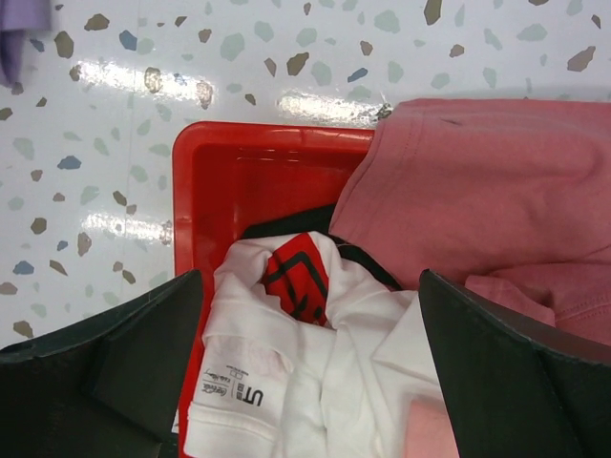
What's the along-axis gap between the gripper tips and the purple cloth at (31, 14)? roughly 22.0 centimeters
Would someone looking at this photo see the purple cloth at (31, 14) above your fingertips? yes
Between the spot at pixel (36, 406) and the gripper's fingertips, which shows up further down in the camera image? the spot at pixel (36, 406)
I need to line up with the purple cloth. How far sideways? 20.8 centimeters left
